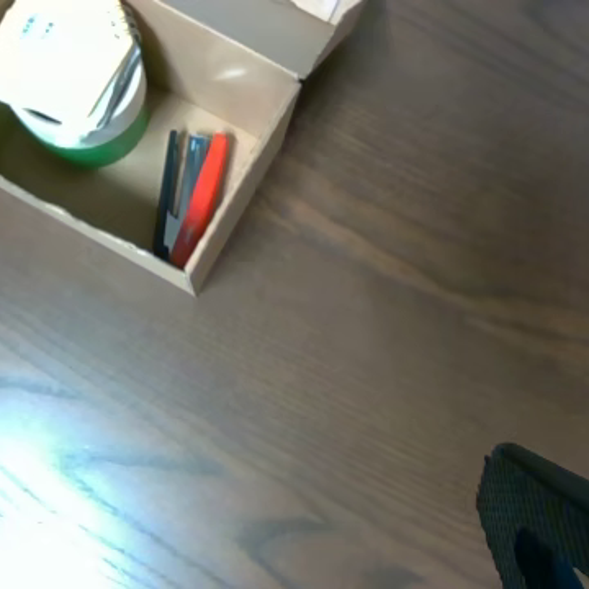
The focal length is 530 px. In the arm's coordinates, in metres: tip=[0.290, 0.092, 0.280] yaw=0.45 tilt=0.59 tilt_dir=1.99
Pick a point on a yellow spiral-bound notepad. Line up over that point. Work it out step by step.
Yellow spiral-bound notepad: pixel (59, 48)
Where the gripper would land: (217, 404)
Gap right in the picture ≈ -0.094 m
Gap up in the picture ≈ 0.208 m
Picture right, in the arm's axes = (cos(yaw), sin(yaw)) = (cos(0.45), sin(0.45)) = (0.900, 0.435)
Picture up, in the arm's axes = (-sin(yaw), cos(yaw)) = (-0.435, 0.900)
Move = gap right × picture right + gap up × picture up = -0.094 × (0.900, 0.435) + 0.208 × (-0.435, 0.900) = (-0.175, 0.146) m
New position = tip + move = (0.290, 0.092) + (-0.175, 0.146) = (0.115, 0.238) m
Length of the move = √((-0.175)² + 0.146²) = 0.228 m
Lined up already (within 0.02 m)? 0.228 ≥ 0.02, so no
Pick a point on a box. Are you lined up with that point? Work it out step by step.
Box: pixel (231, 49)
Where the gripper would land: (217, 404)
Gap right in the picture ≈ 0.007 m
Gap up in the picture ≈ 0.214 m
Picture right, in the arm's axes = (cos(yaw), sin(yaw)) = (cos(0.45), sin(0.45)) = (0.900, 0.435)
Picture up, in the arm's axes = (-sin(yaw), cos(yaw)) = (-0.435, 0.900)
Move = gap right × picture right + gap up × picture up = 0.007 × (0.900, 0.435) + 0.214 × (-0.435, 0.900) = (-0.087, 0.196) m
New position = tip + move = (0.290, 0.092) + (-0.087, 0.196) = (0.203, 0.288) m
Length of the move = √((-0.087)² + 0.196²) = 0.214 m
Lined up (within 0.02 m)? 0.214 ≥ 0.02, so no
